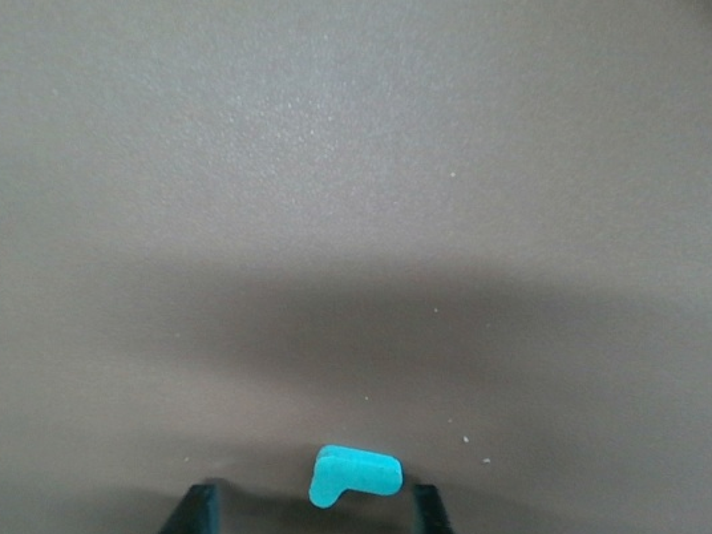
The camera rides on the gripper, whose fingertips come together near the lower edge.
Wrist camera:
Let me know the depth of the teal hooked letter at (355, 474).
A) 30 cm
B) 15 cm
Answer: B
